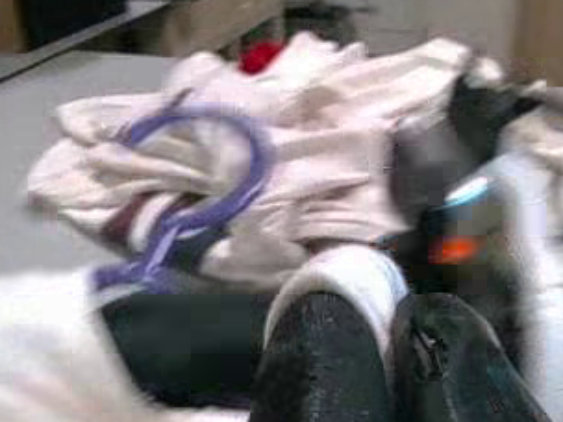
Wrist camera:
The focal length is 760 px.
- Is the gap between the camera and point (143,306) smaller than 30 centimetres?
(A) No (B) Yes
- B
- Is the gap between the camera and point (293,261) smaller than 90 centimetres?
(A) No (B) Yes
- B
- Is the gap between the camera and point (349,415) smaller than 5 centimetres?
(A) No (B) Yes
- A
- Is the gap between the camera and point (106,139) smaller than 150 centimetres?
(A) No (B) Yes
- B
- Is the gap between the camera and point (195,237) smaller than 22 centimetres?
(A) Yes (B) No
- B
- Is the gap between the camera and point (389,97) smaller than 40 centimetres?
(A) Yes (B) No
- B
